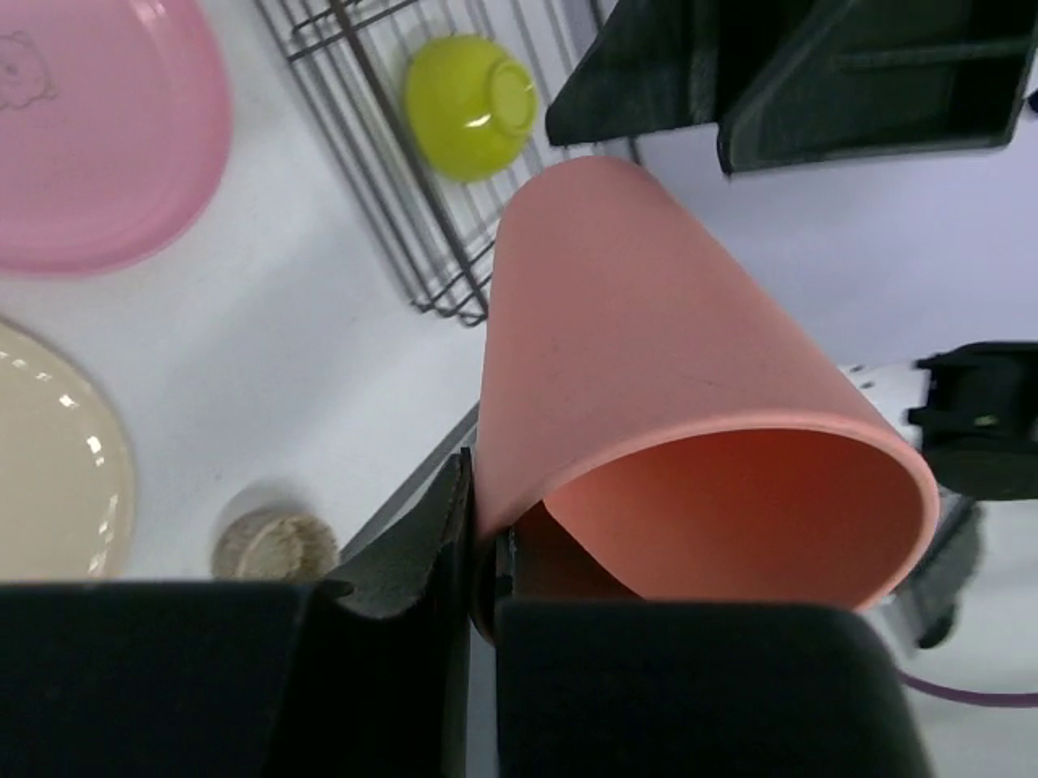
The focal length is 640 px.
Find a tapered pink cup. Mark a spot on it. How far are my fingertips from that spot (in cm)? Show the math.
Where the fingertips would meet: pixel (491, 468), depth ≈ 14.9 cm
Tapered pink cup: pixel (660, 406), depth ≈ 9.4 cm
Ahead = object depth − fingertip depth = 9.4 − 14.9 = -5.5 cm
Right of the fingertips ≈ 2.7 cm
Down from the fingertips ≈ -1.6 cm
Straight-line distance = √(ahead² + right² + down²) = √((-5.5)² + 2.7² + (-1.6)²) = 6.3 cm
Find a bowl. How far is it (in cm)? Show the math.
Location: (471, 98)
Opposite edges: (406, 109), (536, 109)
Size in the image = 536 − 406 = 130 px
Real size ≈ 9.9 cm
Depth = focal length × real size / size in the image = 640 × 9.9 / 130 = 48.7 cm
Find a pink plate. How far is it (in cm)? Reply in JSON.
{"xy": [114, 85], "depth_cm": 33.5}
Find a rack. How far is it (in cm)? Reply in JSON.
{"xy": [347, 49], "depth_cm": 44.6}
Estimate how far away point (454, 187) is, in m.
0.539
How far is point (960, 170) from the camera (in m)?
0.602
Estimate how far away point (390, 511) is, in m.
0.514
